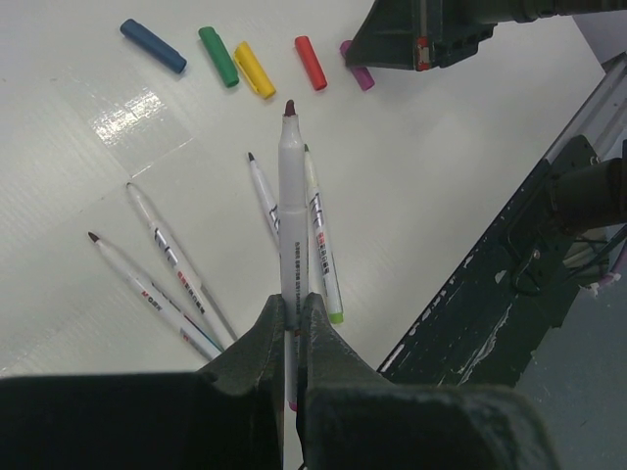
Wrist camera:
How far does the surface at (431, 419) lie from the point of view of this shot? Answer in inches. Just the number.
1.3

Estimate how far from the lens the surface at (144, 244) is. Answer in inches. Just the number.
9.1

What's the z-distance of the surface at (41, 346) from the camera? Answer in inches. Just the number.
8.0

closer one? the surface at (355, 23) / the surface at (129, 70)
surface at (129, 70)

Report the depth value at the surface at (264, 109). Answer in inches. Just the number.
11.1

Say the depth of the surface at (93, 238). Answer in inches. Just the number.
8.6

